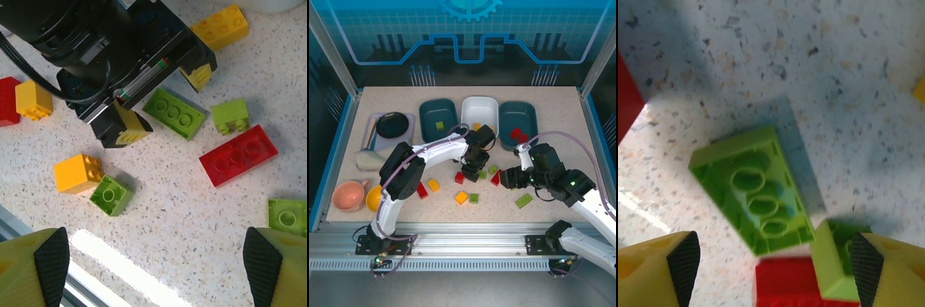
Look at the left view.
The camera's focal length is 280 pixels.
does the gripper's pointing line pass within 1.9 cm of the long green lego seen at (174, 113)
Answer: no
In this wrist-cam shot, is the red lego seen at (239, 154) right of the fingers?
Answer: yes
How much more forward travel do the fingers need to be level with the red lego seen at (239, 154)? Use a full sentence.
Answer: The red lego seen at (239, 154) lies ahead of the gripper tips, along the gripper axis, by 15.5 cm.
